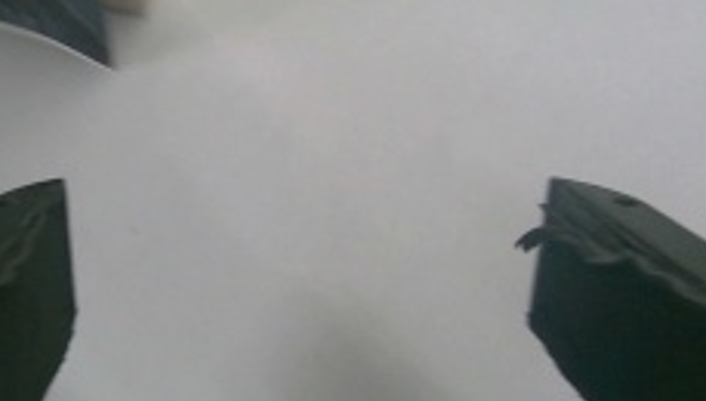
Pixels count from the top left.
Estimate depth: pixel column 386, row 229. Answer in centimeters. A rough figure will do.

16 cm

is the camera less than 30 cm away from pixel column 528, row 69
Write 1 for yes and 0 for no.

1

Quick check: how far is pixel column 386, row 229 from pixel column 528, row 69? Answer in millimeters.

65 mm

